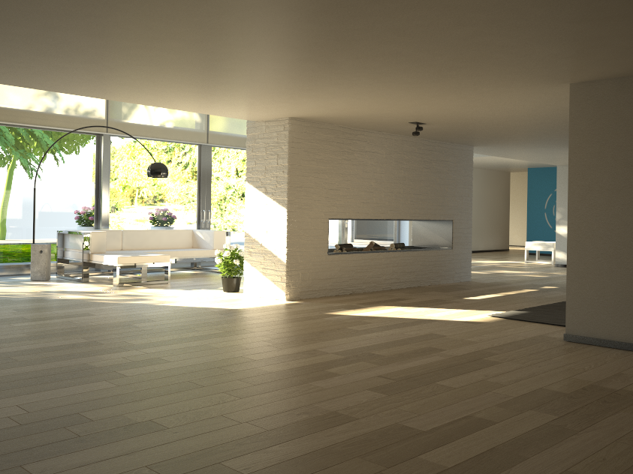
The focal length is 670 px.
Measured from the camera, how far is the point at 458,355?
451cm

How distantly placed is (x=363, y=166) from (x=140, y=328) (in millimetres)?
3647

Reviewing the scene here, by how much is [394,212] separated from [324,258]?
1.39 metres

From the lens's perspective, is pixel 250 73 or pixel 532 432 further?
pixel 250 73

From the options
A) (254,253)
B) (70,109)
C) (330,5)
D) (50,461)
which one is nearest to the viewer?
(50,461)

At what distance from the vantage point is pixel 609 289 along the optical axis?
4919 mm

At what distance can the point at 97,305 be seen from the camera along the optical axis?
253 inches

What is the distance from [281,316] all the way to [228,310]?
0.62 meters

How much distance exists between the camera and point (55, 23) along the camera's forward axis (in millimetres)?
3578

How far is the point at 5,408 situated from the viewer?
10.0 feet

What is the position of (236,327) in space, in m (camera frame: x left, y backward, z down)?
(0.64, -5.39, 0.73)

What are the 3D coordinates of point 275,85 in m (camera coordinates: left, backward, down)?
(0.32, -5.26, -1.21)

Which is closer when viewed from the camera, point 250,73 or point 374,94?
point 250,73

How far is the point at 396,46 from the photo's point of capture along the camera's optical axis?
4.00 metres

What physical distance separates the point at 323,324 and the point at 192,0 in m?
3.18

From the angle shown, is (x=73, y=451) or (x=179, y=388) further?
(x=179, y=388)

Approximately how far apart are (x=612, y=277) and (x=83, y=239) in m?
6.18

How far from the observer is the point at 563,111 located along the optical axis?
641 cm

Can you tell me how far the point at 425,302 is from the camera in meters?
7.23

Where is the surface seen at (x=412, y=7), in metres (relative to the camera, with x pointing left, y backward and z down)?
(-0.47, -3.25, -1.13)

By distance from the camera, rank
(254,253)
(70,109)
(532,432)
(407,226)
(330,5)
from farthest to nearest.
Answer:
1. (407,226)
2. (70,109)
3. (254,253)
4. (330,5)
5. (532,432)

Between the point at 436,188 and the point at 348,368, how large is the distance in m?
5.41

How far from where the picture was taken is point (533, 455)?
2666mm
